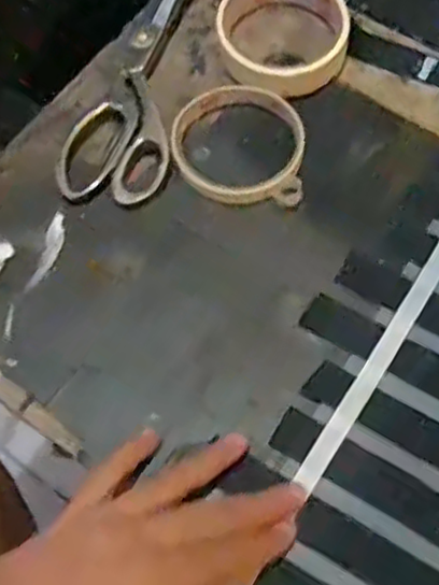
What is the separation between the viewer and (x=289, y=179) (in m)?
0.471

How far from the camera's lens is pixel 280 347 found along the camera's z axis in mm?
428

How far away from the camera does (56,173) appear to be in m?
0.481

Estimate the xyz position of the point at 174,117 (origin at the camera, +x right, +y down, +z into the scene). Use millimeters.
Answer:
(-29, -116, 496)

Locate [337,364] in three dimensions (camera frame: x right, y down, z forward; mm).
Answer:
(69, 42, 421)

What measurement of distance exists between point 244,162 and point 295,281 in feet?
0.291

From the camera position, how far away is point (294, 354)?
425mm

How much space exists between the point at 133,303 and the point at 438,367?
0.608 feet

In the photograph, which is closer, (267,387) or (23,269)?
(267,387)

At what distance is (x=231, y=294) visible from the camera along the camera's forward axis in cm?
44.5

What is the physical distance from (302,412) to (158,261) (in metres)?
0.131

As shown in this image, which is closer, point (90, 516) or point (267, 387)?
point (90, 516)

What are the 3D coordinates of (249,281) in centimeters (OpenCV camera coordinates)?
(1.8, -0.7, 44.7)

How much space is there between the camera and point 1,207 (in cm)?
47.9

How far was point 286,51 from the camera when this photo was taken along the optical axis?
53.6 centimetres

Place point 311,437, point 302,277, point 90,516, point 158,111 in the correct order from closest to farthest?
point 90,516 < point 311,437 < point 302,277 < point 158,111

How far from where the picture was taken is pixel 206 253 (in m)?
0.458

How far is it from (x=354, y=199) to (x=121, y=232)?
150 millimetres

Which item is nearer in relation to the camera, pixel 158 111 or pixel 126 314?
pixel 126 314

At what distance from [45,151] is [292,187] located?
16.2cm

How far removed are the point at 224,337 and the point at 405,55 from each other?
0.806 ft

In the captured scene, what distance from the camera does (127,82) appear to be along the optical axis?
50.3 cm

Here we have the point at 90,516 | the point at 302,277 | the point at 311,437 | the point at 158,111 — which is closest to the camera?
the point at 90,516
